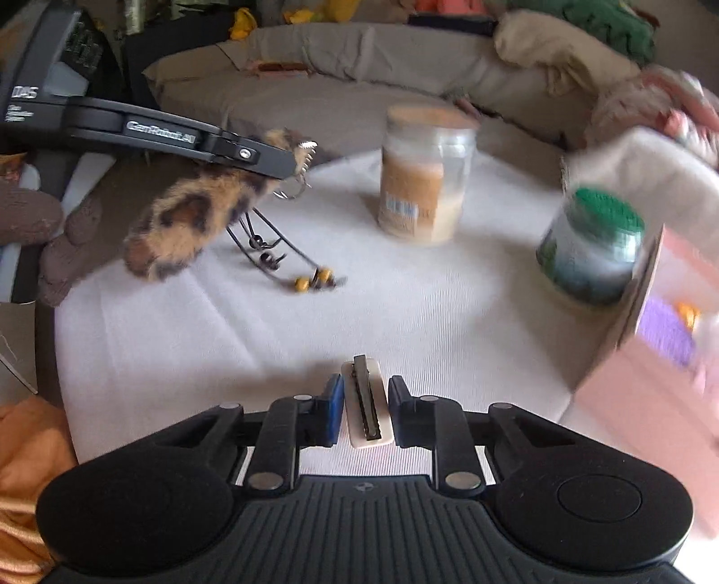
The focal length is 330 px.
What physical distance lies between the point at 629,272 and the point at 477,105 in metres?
0.927

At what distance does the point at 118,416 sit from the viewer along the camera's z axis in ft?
0.517

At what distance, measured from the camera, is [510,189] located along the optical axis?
36.6cm

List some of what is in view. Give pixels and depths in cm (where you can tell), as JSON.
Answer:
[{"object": "green-lidded jar", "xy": [593, 247], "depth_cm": 19.6}, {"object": "charm", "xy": [188, 220]}, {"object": "small white hair clip", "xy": [364, 407]}, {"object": "white tablecloth", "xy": [405, 315], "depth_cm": 22.5}]

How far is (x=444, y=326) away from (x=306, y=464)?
125 mm

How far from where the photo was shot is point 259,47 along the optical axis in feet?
4.877

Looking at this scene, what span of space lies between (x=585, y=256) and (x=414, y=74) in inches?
44.49

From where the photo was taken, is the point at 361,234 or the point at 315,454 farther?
the point at 361,234

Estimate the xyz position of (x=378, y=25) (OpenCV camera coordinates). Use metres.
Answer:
(0.055, -1.112, 0.999)

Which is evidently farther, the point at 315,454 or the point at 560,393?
the point at 560,393

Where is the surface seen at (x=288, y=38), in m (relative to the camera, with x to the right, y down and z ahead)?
(-0.405, -1.407, 1.332)

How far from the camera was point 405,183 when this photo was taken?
0.248 meters

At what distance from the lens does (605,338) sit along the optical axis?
0.198 metres

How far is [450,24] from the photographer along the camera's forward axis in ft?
2.652

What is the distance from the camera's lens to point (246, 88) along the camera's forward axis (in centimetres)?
105.6

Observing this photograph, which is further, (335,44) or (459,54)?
(335,44)

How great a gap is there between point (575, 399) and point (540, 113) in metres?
0.930

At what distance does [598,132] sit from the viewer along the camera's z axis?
1.630 ft
